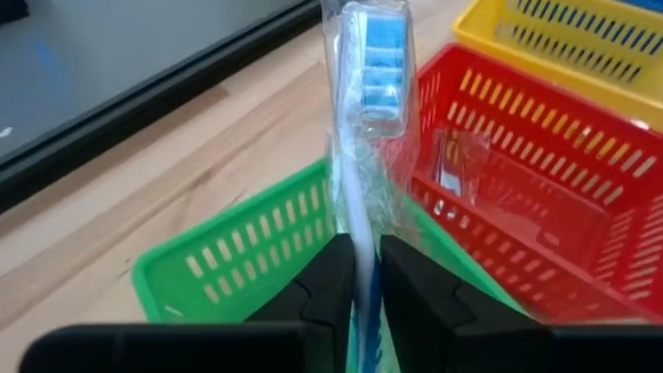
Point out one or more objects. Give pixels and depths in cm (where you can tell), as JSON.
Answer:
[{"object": "green basket", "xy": [239, 255], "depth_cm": 17.4}, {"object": "clear-wrapped blue toothbrush", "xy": [367, 84]}]

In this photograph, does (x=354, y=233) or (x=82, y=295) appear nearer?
(x=354, y=233)

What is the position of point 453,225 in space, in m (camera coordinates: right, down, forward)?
(0.061, 0.020, 0.184)

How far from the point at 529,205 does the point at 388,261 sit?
17.9cm

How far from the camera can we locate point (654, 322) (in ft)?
0.448

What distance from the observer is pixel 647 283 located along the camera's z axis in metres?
0.159

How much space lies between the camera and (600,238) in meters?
0.217

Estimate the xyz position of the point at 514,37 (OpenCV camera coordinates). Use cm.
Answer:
(16.1, -13.1, 32.3)

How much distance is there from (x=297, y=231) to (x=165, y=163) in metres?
0.113

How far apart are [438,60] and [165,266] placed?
18.7 centimetres

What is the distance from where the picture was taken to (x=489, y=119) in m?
0.246

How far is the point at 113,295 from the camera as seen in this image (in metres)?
0.191

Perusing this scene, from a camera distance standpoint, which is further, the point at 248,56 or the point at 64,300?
the point at 248,56

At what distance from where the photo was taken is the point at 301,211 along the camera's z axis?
0.597 ft

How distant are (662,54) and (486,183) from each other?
7.11 inches

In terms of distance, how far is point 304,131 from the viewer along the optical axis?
265mm

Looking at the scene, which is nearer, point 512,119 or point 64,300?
point 64,300

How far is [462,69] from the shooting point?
0.238 meters
